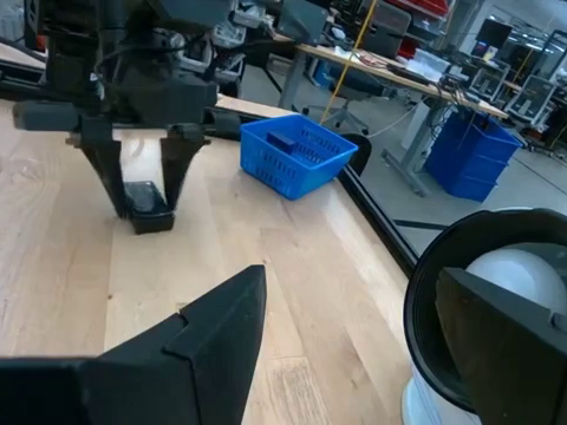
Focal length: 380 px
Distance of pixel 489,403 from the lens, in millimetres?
Roughly 76 mm
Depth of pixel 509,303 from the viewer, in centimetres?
Roughly 7 cm
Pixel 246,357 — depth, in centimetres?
Roughly 9 cm
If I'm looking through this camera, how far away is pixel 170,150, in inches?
Roughly 14 in
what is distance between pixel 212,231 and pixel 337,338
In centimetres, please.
Roughly 16 cm
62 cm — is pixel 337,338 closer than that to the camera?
Yes
